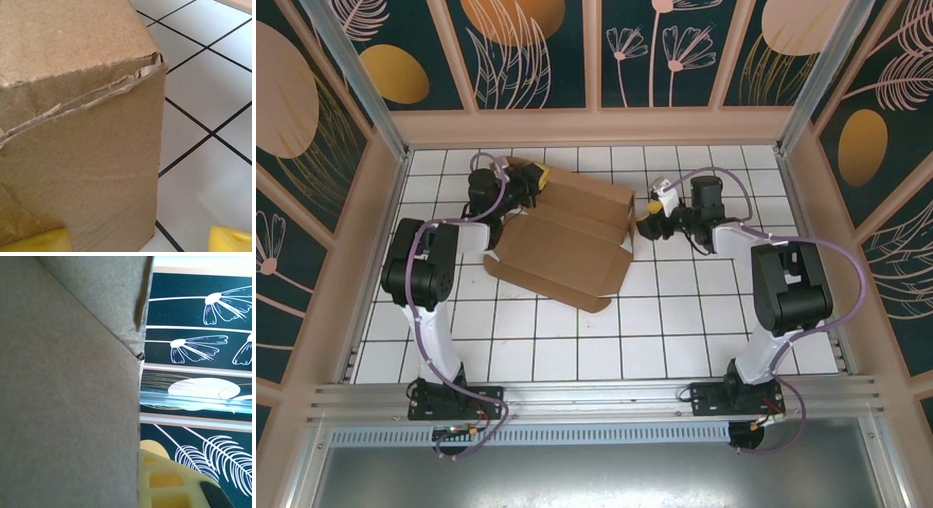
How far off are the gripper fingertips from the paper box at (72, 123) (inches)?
2 inches

